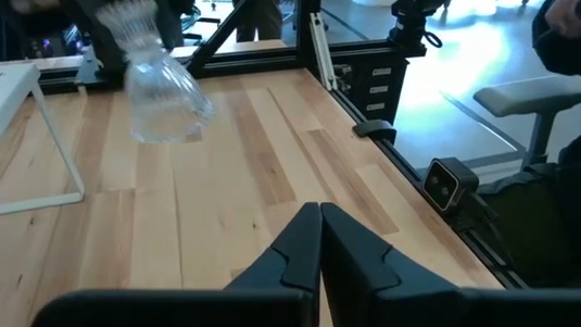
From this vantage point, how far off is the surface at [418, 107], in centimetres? 231.0 cm from the camera.
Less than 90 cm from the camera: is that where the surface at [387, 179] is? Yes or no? yes
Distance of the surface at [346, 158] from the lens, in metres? It's roughly 0.476 m from the lens.
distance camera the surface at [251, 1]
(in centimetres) Estimated at 61.6 cm.
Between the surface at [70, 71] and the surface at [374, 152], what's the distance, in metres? The distance is about 0.566 m.
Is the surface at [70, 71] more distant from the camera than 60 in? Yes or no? no
